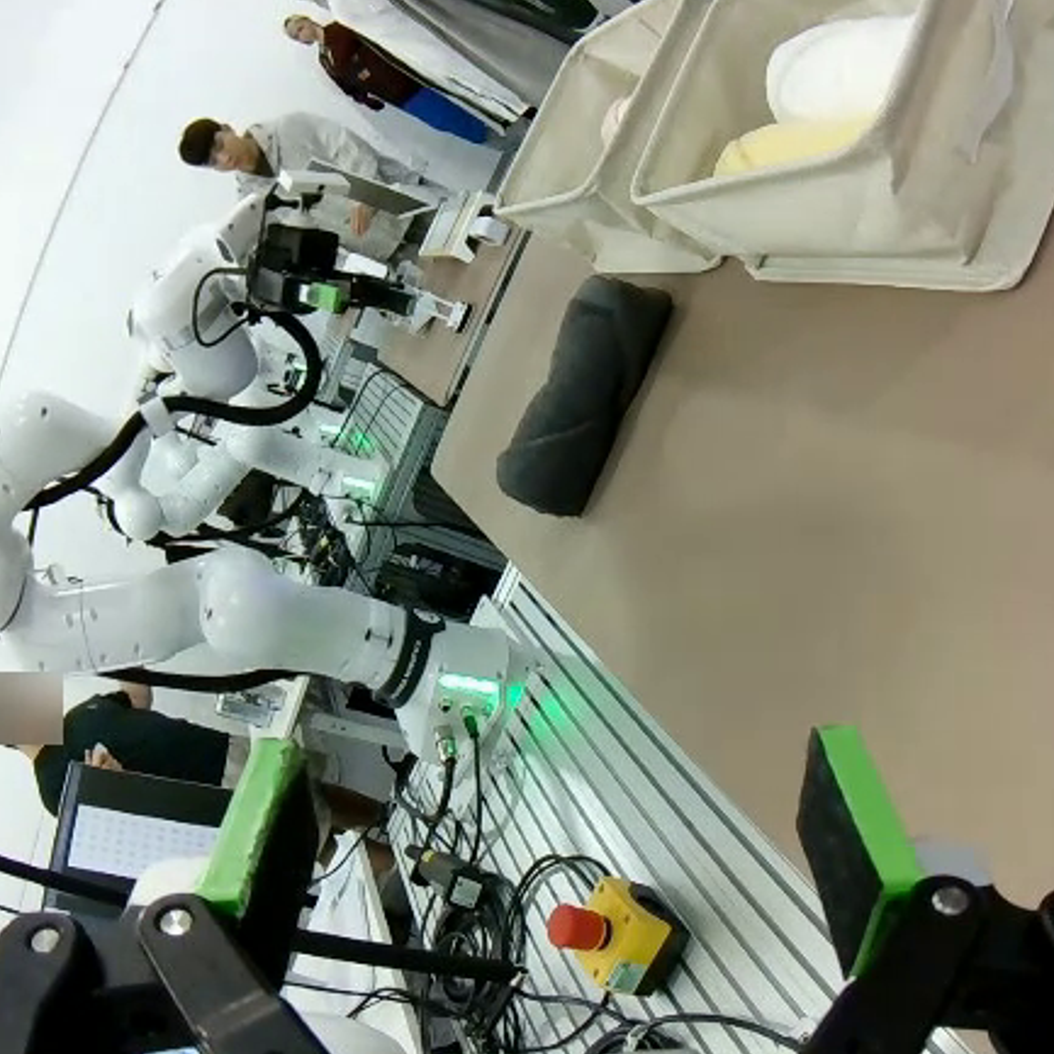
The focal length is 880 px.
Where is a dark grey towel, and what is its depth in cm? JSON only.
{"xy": [617, 322], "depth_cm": 71.7}
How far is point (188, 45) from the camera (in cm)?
437.0
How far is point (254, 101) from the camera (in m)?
4.608
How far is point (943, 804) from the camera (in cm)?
36.3
